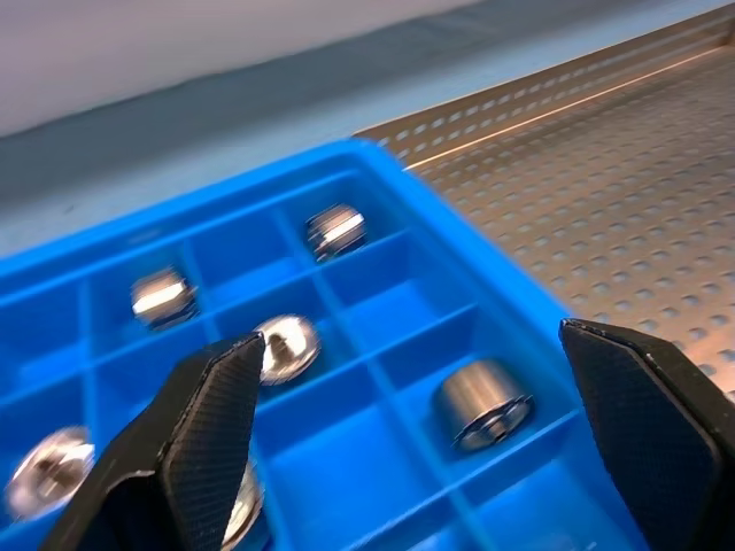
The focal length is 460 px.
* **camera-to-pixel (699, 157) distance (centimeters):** 40.9
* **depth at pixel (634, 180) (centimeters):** 39.8
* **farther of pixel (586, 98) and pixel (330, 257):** pixel (586, 98)
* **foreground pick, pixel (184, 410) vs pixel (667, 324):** pixel (184, 410)
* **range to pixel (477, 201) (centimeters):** 39.6
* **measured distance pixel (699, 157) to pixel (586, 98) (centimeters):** 14.4
